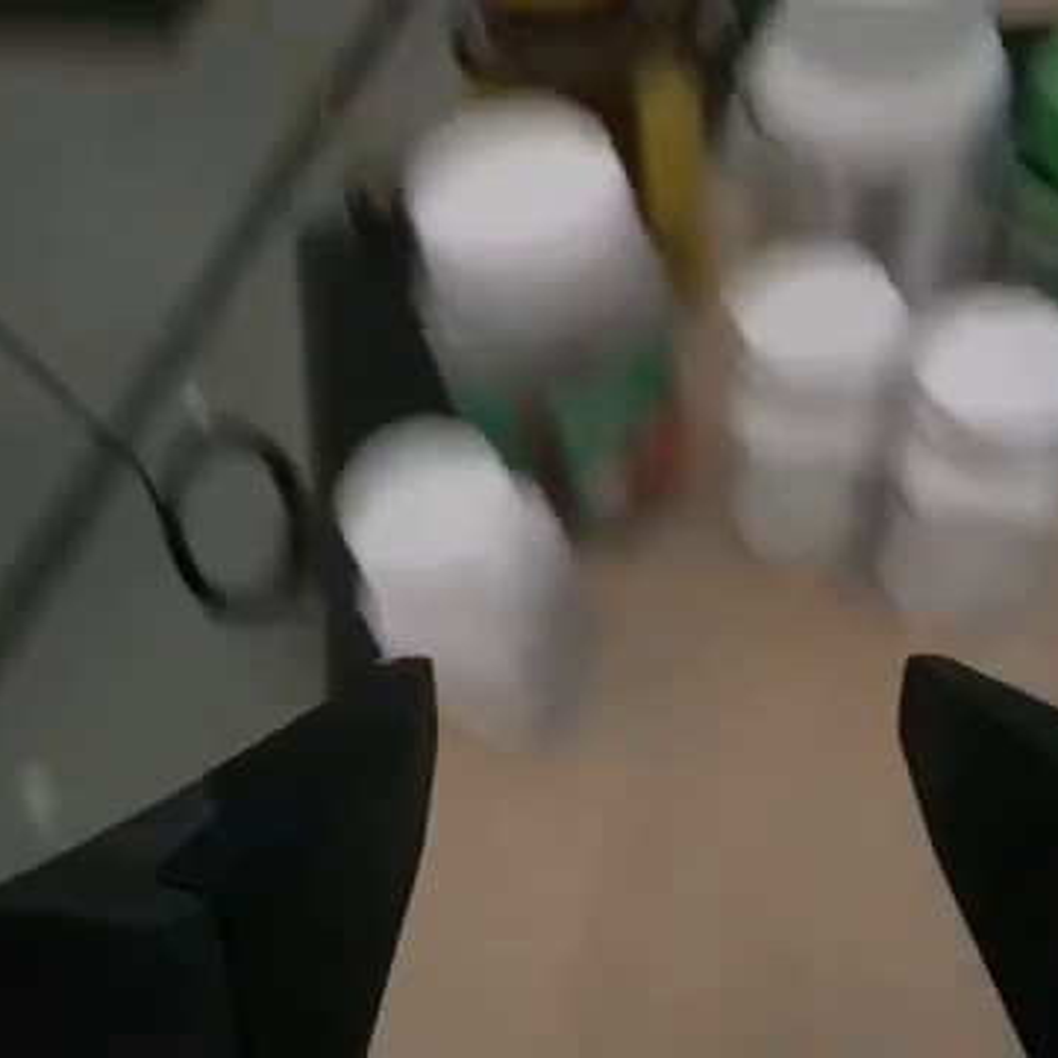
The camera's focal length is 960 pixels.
In the camera image, the white cap at (818, 307) is absent from which side of the small white bottle at (451, 527): right or left?
Left
Switching this landscape shot to portrait by rotating it 90 degrees to the left, is the small white bottle at (451, 527) below or above the white cap at (818, 307)?
Below
